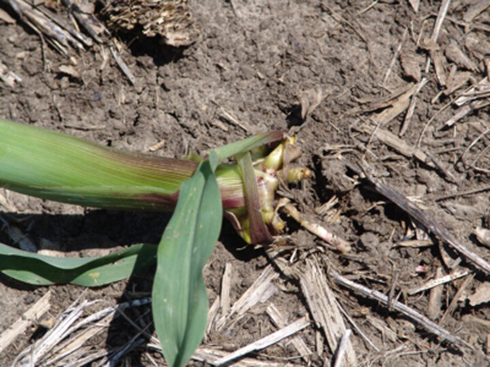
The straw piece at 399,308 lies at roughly 282 millimetres from the camera.
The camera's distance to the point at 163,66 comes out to 302 millimetres.
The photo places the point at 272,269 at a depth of 290 millimetres.
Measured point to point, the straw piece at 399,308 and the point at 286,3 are 176 millimetres apart.
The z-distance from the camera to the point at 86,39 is 303 millimetres.
